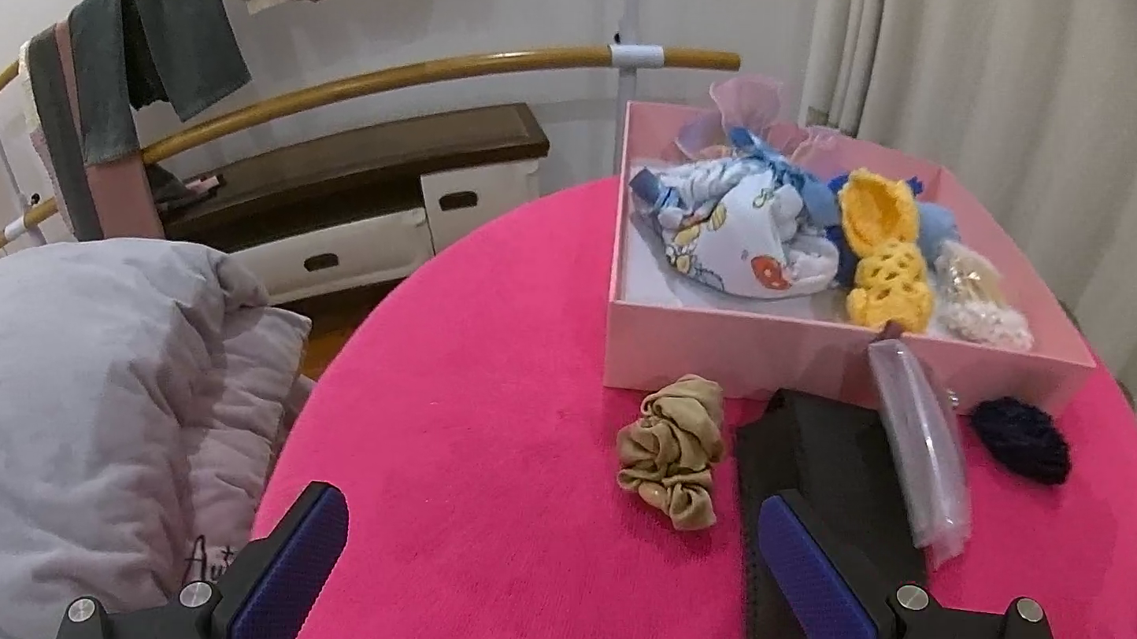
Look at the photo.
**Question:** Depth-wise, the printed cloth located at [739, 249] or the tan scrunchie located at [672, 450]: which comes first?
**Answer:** The tan scrunchie.

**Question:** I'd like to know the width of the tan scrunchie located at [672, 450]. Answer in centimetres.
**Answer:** 3.7 cm.

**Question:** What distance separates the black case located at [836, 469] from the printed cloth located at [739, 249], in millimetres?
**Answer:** 108 mm.

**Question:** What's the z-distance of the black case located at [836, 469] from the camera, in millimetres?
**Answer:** 149 mm.

